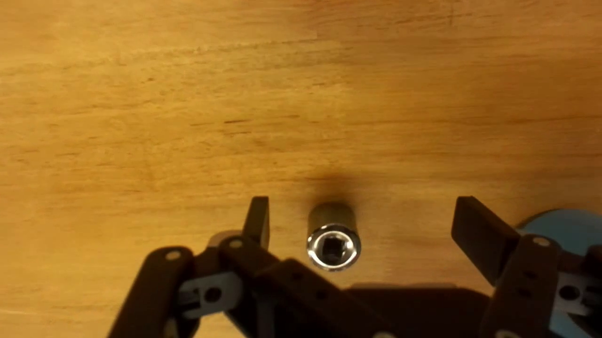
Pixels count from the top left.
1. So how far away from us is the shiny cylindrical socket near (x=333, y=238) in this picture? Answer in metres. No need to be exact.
Looks like 0.17 metres.
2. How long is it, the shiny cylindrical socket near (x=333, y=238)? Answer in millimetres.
Best guess, 36 millimetres.
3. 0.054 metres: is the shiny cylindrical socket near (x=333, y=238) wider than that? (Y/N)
N.
